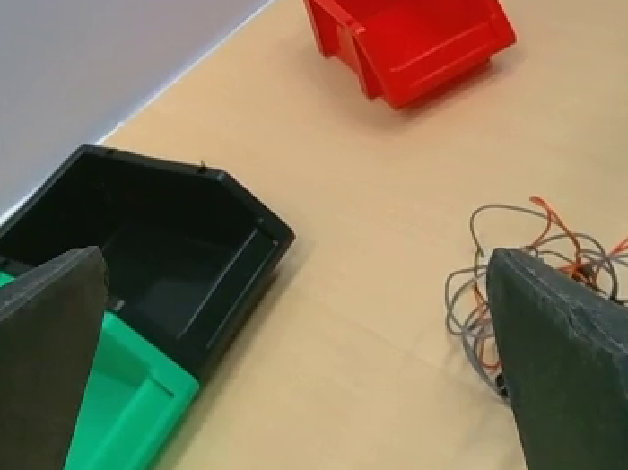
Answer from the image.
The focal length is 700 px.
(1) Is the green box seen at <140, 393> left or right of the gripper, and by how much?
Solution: The side offset from the fingertips to the green box seen at <140, 393> works out to 3.9 in left.
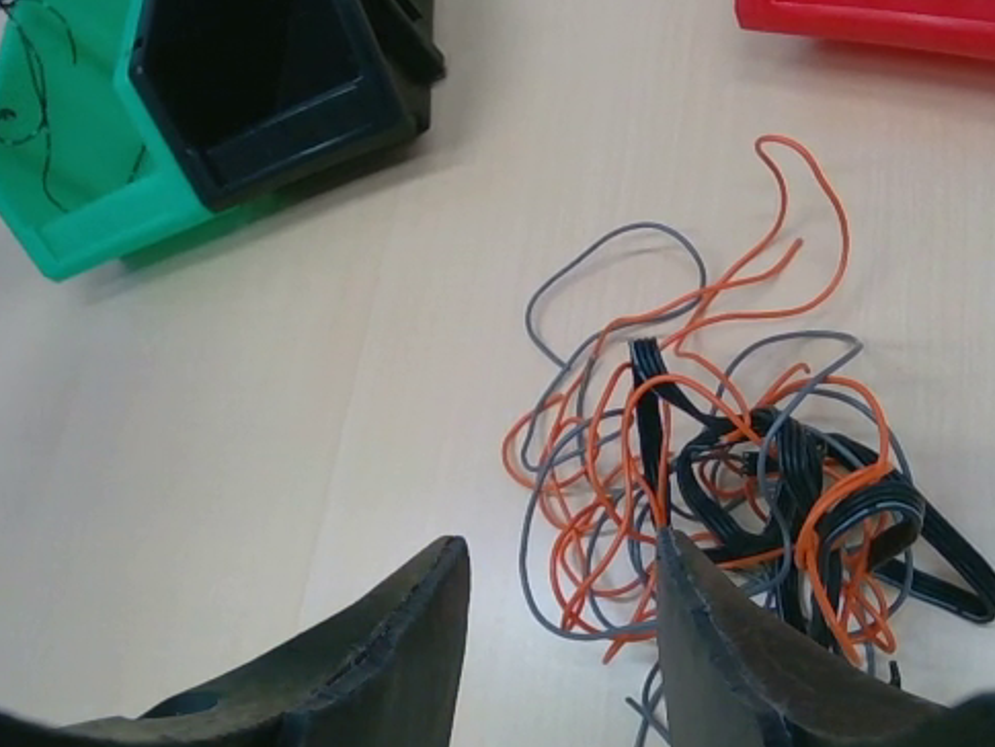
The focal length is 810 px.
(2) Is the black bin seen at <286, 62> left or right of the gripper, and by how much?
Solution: The side offset from the fingertips to the black bin seen at <286, 62> works out to 6.3 in left.
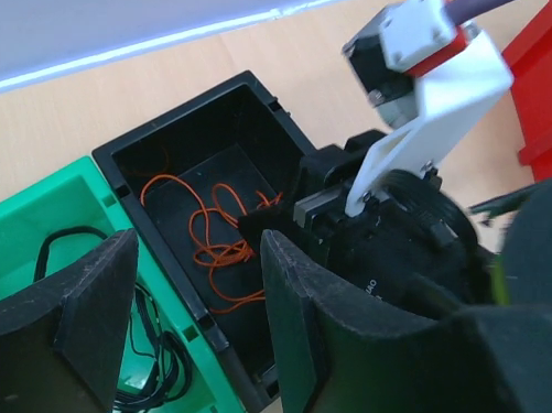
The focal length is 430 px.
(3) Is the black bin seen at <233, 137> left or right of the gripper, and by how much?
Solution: The side offset from the fingertips to the black bin seen at <233, 137> works out to 0.8 in right.
